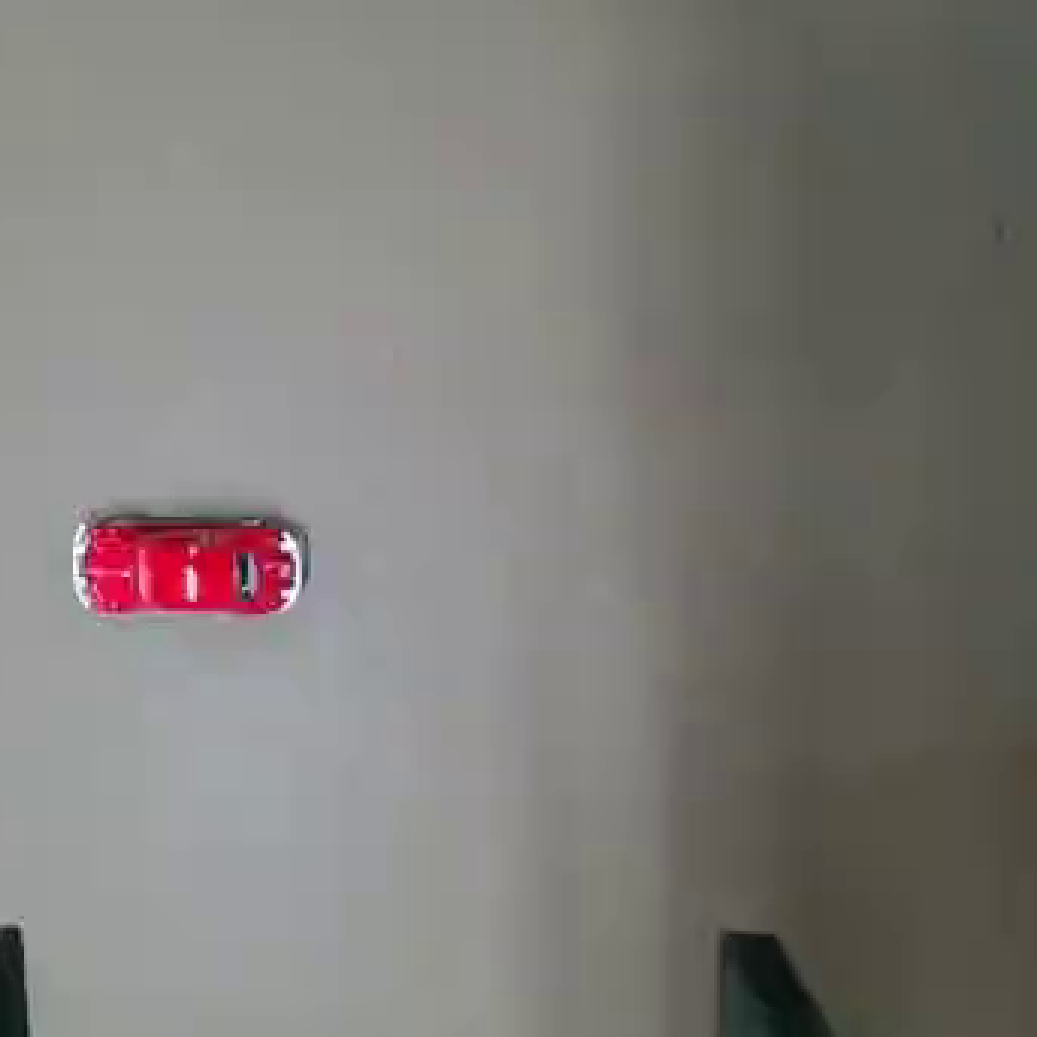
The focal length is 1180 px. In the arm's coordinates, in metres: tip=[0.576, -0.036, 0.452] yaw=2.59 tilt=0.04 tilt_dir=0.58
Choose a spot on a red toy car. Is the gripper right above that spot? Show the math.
Red toy car: pixel (191, 566)
Going straight down, the gripper lands at: (453, 528)
Gap right in the picture ≈ -0.129 m
Gap up in the picture ≈ -0.016 m
Picture right, in the arm's axes = (cos(yaw), sin(yaw)) = (cos(2.59), sin(2.59)) = (-0.852, 0.524)
Picture up, in the arm's axes = (-sin(yaw), cos(yaw)) = (-0.524, -0.852)
Move = gap right × picture right + gap up × picture up = -0.129 × (-0.852, 0.524) + (-0.016) × (-0.524, -0.852) = (0.118, -0.054) m
Goal = tip + move = (0.576, -0.036) + (0.118, -0.054) = (0.694, -0.090) m
Length of the move = √(0.118² + (-0.054)²) = 0.130 m
Lined up (within 0.02 m)? 0.130 ≥ 0.02, so no
